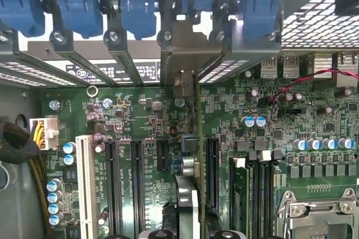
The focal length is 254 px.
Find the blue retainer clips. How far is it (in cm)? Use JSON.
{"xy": [135, 7], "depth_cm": 8.1}
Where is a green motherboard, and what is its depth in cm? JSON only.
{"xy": [145, 107], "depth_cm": 20.6}
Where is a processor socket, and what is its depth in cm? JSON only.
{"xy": [318, 225], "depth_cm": 21.9}
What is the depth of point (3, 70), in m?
0.123
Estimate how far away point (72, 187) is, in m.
0.206
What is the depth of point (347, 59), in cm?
18.2
